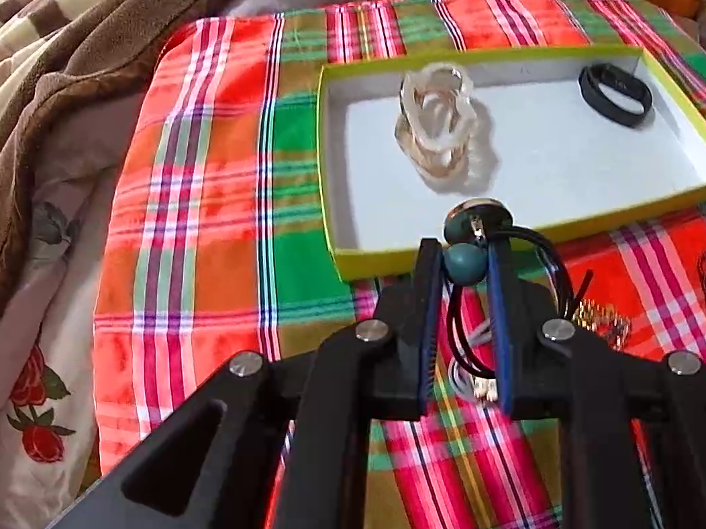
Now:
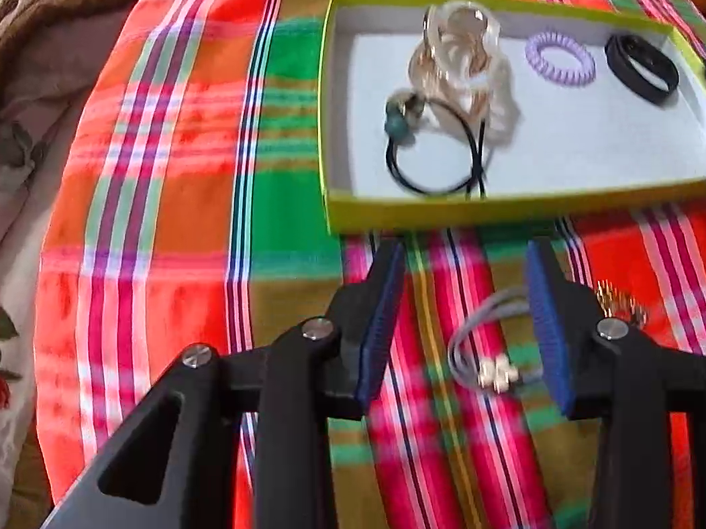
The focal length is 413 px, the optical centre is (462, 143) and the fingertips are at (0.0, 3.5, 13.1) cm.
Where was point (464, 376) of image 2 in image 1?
[463, 392]
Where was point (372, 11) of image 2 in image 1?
[359, 80]
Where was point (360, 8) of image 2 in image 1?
[348, 79]
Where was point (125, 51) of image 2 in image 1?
[145, 136]
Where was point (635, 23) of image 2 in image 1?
[608, 51]
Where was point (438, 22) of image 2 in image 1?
[416, 87]
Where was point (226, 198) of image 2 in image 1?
[251, 260]
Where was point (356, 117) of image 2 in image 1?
[354, 177]
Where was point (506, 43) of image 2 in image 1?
[484, 93]
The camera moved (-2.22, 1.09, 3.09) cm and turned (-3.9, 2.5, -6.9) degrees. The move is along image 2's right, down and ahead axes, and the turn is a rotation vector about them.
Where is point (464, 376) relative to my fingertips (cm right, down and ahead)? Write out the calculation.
Match in image 1: (463, 392)
Lens distortion: too large to triangulate
Depth: about 15.5 cm
Right of the camera: about 0.1 cm
Down from the camera: about 9.9 cm
From the fingertips = (right, down, depth) - fingertips = (0.1, 9.9, 15.5) - (0.0, 3.5, 13.1) = (0.1, 6.4, 2.4) cm
Between the fingers? no
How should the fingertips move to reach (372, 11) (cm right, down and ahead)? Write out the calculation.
Match in image 1: (359, 80)
Lens distortion: too large to triangulate
Depth: about 25.7 cm
Right of the camera: about -5.9 cm
Down from the camera: about -8.7 cm
From the fingertips = (right, down, depth) - fingertips = (-5.9, -8.7, 25.7) - (0.0, 3.5, 13.1) = (-5.9, -12.2, 12.6) cm
Between the fingers? no
